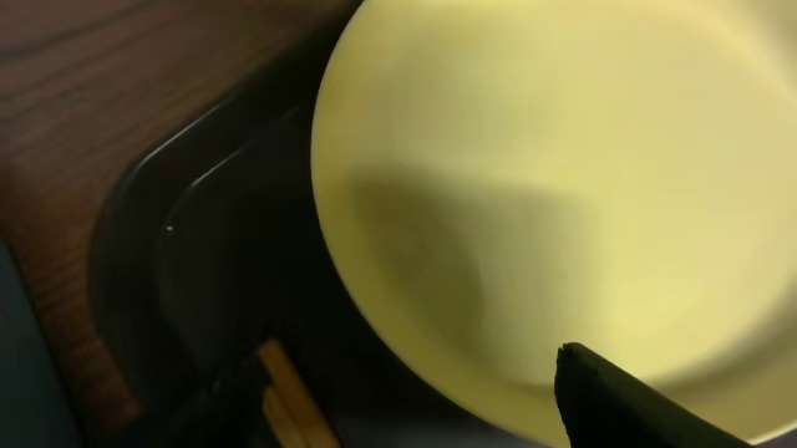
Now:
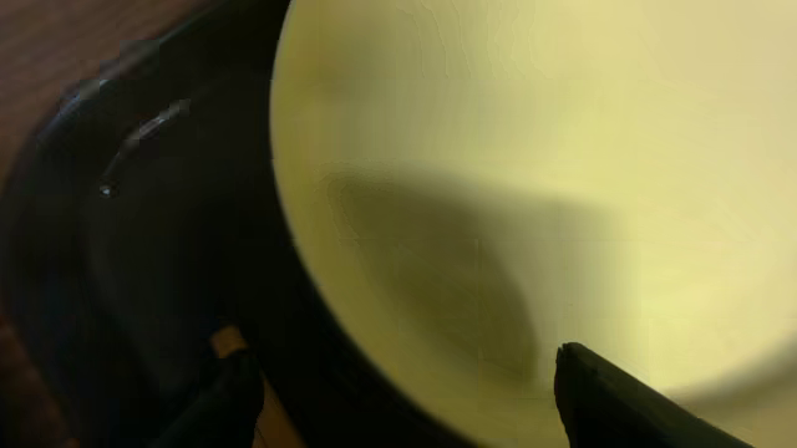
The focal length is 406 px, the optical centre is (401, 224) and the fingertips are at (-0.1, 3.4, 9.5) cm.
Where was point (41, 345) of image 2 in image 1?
[123, 353]
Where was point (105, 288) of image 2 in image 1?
[169, 308]
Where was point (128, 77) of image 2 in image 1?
[196, 131]
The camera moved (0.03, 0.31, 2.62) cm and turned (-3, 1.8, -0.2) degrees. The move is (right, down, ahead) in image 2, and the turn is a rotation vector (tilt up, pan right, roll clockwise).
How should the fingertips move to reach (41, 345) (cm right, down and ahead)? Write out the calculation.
In image 1: (123, 353)
Lens distortion: small
With the camera's turn undone = (123, 353) rotated by (3, -1.8, 0.2) degrees = (108, 332)
Parallax in x = 108 - 41 = 67 px
Pixels from centre = 108 - 401 = -293 px
Depth = (focal length * move right - pixels from centre * move ahead) / parallax = (406 * 0.03 - (-293) * 2.62) / 67 = (12.18 - (-767.66)) / 67 = 779.84 / 67 = 11.6 cm
Right of the camera = (x - centre x) * depth / focal length = (41 - 401) * 11.6 / 406 = -10.3 cm
Down from the camera = (y - centre y) * depth / focal length = (345 - 224) * 11.6 / 406 = 3.5 cm
Offset = (right, down, depth) - fingertips = (-10.3, 3.5, 11.6) - (-0.1, 3.4, 9.5) = (-10.2, 0.1, 2.1) cm
Between the fingers? no
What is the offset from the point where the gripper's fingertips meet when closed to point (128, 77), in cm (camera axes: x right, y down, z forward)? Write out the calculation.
In image 1: (196, 131)
Lens distortion: small
With the camera's turn undone = (196, 131) rotated by (3, -1.8, 0.2) degrees = (177, 106)
Parallax in x = 177 - 128 = 49 px
Pixels from centre = 177 - 401 = -224 px
Depth = (focal length * move right - pixels from centre * move ahead) / parallax = (406 * 0.03 - (-224) * 2.62) / 49 = (12.18 - (-586.88)) / 49 = 599.06 / 49 = 12.2 cm
Right of the camera = (x - centre x) * depth / focal length = (128 - 401) * 12.2 / 406 = -8.2 cm
Down from the camera = (y - centre y) * depth / focal length = (77 - 224) * 12.2 / 406 = -4.4 cm
Offset = (right, down, depth) - fingertips = (-8.2, -4.4, 12.2) - (-0.1, 3.4, 9.5) = (-8.1, -7.8, 2.7) cm
Between the fingers? no
